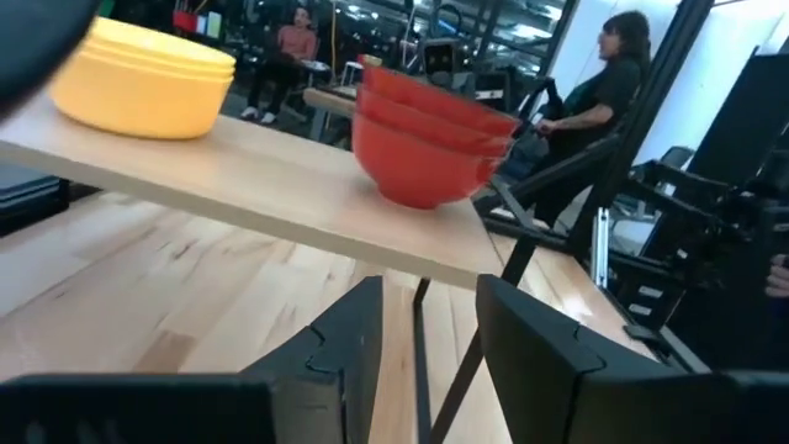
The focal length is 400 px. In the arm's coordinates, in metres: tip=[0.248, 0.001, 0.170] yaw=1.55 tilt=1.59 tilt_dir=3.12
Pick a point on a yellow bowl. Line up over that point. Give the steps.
Yellow bowl: pixel (136, 100)
Spot straight below the gripper: below the picture
Offset right in the picture ≈ -0.177 m
Offset up in the picture ≈ 0.157 m
Picture right, in the arm's axes = (cos(yaw), sin(yaw)) = (cos(1.55), sin(1.55)) = (0.021, 1.000)
Picture up, in the arm's axes = (-sin(yaw), cos(yaw)) = (-1.000, 0.021)
Move = offset right · picture right + offset up · picture up = -0.177 · (0.021, 1.000) + 0.157 · (-1.000, 0.021) = (-0.161, -0.174) m
New position = tip + move = (0.248, 0.001) + (-0.161, -0.174) = (0.087, -0.173) m
Length of the move = √((-0.161)² + (-0.174)²) = 0.237 m
Lined up before moving (within 0.02 m)? 0.237 ≥ 0.02, so no
